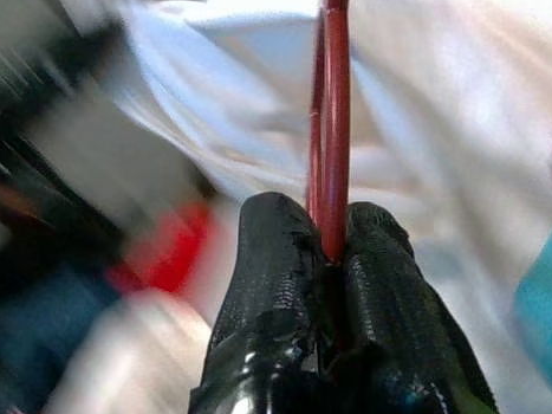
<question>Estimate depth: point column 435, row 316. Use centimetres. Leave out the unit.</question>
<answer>6.6</answer>
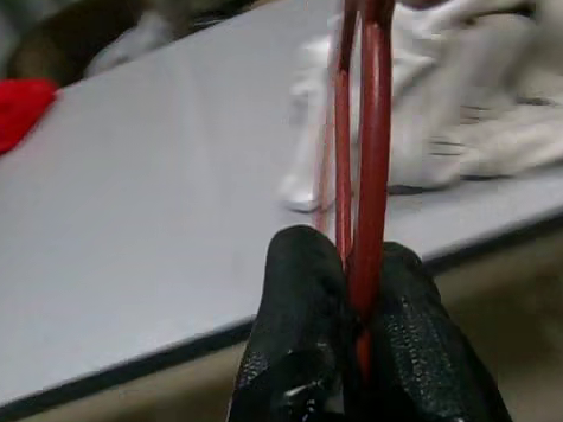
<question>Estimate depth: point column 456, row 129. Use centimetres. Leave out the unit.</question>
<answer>21.4</answer>
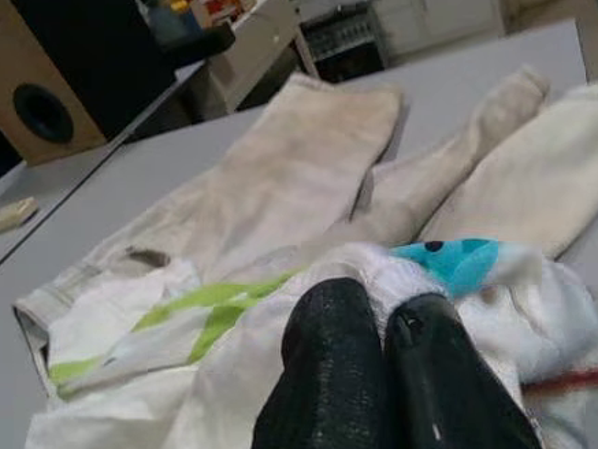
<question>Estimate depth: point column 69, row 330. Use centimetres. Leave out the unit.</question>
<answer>44.5</answer>
